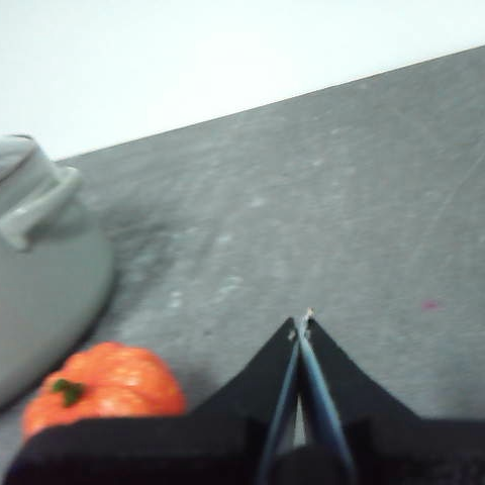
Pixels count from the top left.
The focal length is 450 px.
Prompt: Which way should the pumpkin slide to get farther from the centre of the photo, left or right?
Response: left

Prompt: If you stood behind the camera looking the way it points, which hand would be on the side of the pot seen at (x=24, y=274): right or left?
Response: left

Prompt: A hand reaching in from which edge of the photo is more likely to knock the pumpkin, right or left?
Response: left

